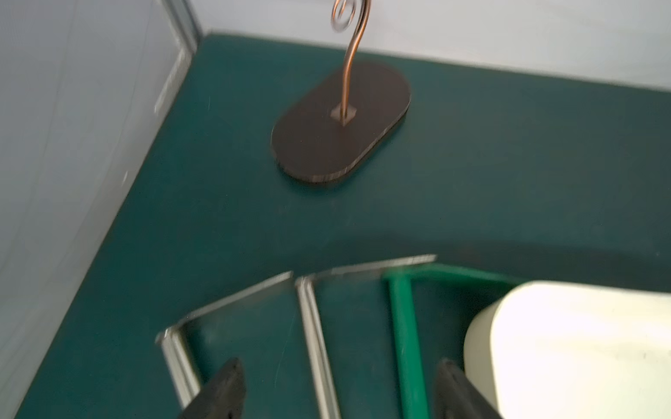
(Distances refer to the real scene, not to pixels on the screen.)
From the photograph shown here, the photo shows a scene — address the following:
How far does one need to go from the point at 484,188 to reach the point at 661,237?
0.200m

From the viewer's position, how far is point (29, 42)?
27.6cm

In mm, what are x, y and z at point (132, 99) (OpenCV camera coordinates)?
(-274, -139, 398)

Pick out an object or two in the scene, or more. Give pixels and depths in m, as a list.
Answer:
- outer steel hoe [176, 358]: 0.256 m
- red-gripped green hoe [406, 358]: 0.257 m
- blue-gripped steel hoe [319, 358]: 0.258 m

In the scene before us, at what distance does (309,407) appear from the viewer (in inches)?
10.32

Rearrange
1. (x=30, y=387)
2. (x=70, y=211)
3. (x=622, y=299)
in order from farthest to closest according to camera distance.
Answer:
(x=70, y=211), (x=30, y=387), (x=622, y=299)

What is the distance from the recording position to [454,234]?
33.2 centimetres

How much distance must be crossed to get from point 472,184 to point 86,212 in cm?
47.0

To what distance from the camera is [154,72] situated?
429mm

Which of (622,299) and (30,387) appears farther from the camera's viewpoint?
(30,387)

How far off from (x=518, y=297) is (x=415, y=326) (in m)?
0.090

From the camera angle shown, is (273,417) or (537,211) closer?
(273,417)

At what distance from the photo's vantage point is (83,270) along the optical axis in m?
0.351

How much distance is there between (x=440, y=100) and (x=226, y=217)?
329 mm

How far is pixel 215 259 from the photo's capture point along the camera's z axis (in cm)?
32.2

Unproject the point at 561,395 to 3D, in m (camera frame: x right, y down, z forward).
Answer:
(0.206, 0.158, 0.258)

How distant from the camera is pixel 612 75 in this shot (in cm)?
42.5

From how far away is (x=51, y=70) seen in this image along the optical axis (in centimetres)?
29.7
